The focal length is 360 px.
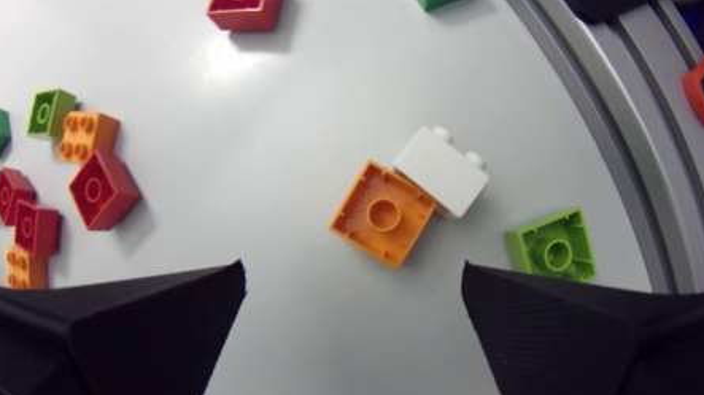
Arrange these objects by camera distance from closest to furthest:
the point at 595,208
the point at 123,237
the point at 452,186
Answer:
the point at 452,186
the point at 595,208
the point at 123,237

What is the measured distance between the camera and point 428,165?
0.421 feet

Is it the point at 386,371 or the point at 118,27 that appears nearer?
the point at 386,371

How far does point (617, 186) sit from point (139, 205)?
0.829ft

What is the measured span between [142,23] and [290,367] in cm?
22.3

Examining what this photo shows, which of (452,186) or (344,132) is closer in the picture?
(452,186)

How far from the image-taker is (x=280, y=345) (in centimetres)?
16.0

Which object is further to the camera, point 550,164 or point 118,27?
point 118,27

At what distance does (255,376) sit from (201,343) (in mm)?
99

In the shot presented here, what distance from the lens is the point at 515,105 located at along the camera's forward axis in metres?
0.156

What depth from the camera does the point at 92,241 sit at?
0.177m

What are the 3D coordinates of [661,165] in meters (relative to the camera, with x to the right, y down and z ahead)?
(0.129, -0.011, 0.109)

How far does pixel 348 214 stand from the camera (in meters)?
0.145

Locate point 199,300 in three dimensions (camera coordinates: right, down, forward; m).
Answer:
(-0.037, 0.025, 0.080)

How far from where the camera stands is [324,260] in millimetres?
161

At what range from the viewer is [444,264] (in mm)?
155

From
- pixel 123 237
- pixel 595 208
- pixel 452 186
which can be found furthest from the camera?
pixel 123 237

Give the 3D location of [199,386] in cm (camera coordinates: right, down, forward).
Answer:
(-3.9, 4.9, 7.7)

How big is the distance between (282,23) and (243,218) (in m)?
0.103

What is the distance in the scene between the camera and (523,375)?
0.070 m

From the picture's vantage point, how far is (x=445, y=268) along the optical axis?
155 millimetres

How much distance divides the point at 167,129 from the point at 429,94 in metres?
0.138

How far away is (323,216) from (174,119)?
0.098 m
